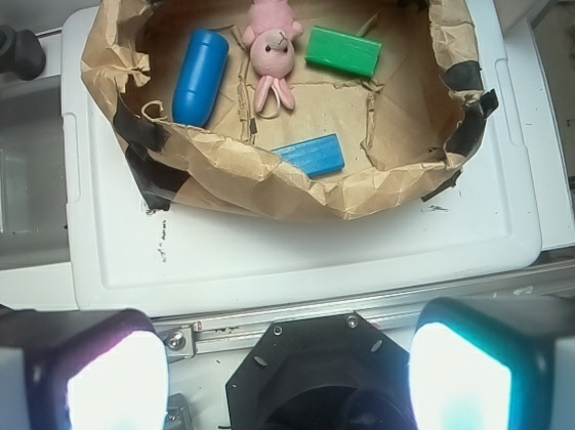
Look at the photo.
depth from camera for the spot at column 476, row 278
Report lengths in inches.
11.6 inches
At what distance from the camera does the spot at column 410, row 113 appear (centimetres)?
29.7 centimetres
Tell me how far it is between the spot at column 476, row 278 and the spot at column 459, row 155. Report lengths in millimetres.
146 millimetres
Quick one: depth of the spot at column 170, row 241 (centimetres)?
29.3 centimetres
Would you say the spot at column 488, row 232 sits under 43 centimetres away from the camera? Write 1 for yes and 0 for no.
1
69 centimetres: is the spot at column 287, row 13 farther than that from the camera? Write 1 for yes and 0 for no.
0
